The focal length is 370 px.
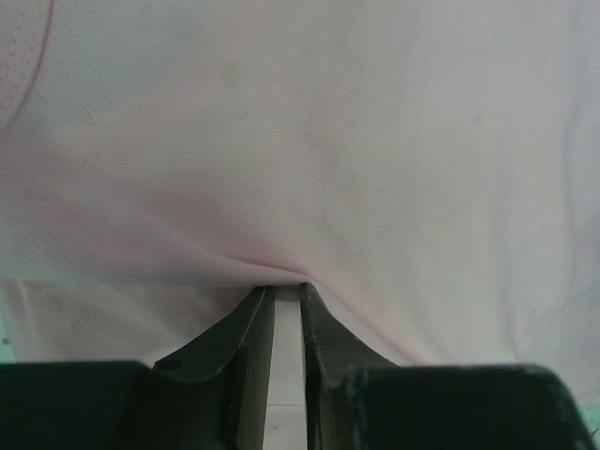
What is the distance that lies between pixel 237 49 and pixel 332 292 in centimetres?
10.6

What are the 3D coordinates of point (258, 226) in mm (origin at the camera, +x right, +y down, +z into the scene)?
(-19, -1, 142)

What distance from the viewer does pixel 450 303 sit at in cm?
20.4

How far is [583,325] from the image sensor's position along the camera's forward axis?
0.864 feet

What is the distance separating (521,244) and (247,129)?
6.66 inches

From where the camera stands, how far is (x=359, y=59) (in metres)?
0.13

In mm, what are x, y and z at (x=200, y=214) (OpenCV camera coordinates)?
(-39, -5, 134)

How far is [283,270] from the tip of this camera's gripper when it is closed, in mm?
9

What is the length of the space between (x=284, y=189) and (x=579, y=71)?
0.15 m

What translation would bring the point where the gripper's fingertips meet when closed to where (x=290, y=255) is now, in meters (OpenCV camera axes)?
(0.002, -0.013, 0.004)

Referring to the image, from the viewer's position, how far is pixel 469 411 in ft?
0.10

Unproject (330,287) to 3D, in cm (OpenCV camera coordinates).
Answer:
(1.1, 2.7, 16.6)

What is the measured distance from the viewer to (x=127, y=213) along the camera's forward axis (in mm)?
125

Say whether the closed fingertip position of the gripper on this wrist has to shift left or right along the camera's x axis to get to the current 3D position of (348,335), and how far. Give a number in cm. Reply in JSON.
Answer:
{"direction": "right", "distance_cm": 1.9}

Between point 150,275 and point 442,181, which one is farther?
point 442,181

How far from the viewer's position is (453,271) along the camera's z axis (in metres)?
0.20

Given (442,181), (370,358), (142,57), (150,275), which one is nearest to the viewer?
(370,358)

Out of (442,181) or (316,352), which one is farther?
(442,181)

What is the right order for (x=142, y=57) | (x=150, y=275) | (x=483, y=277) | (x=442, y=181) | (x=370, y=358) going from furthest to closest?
(x=483, y=277) → (x=442, y=181) → (x=150, y=275) → (x=142, y=57) → (x=370, y=358)

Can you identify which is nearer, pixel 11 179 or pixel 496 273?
pixel 11 179

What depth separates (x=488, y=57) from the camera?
0.15 metres

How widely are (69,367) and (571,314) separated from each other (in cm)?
30.8

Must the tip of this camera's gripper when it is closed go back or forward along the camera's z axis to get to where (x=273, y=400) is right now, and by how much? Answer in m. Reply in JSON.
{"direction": "forward", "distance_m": 0.034}

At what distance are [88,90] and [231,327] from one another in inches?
3.29

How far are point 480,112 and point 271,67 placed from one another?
0.10 m

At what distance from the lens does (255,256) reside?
5.83 inches

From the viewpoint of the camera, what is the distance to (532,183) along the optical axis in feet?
0.63
